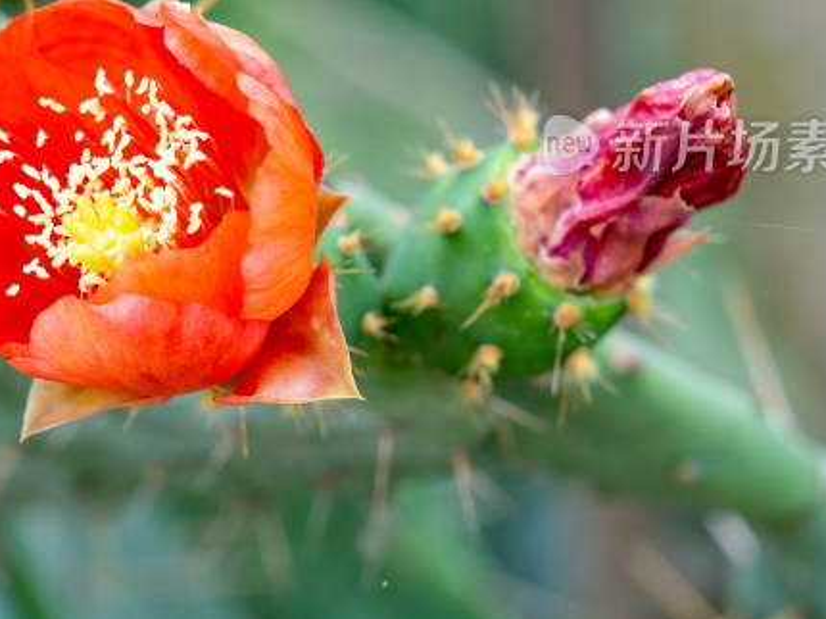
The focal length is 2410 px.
The estimated depth of the flower center at 108,183 from the camera is 12 inches.
In camera coordinates, the orange cactus flower at 141,212 has a depth of 12 inches.
